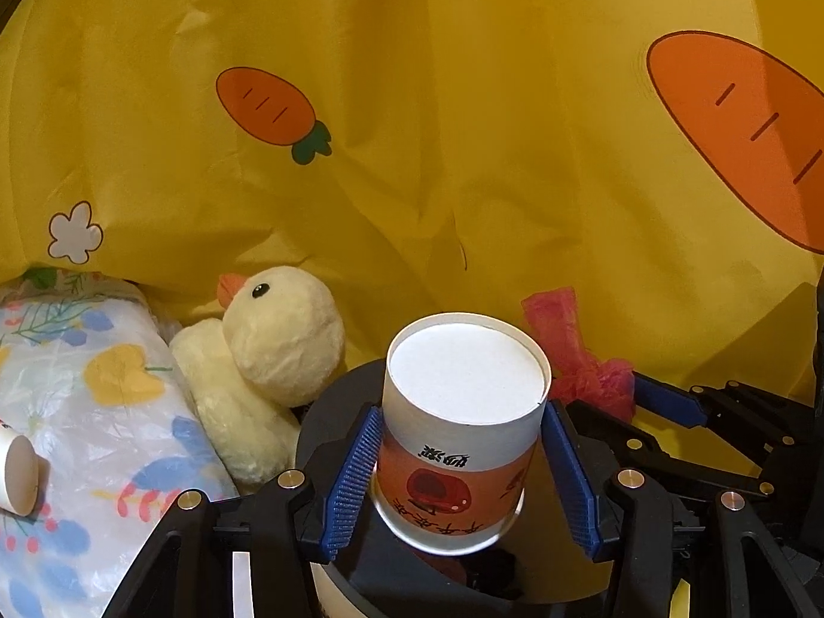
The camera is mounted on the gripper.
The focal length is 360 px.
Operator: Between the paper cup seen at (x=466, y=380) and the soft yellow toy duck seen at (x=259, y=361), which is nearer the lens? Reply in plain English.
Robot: It's the paper cup.
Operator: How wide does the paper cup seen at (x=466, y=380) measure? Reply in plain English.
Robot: About 49 millimeters.
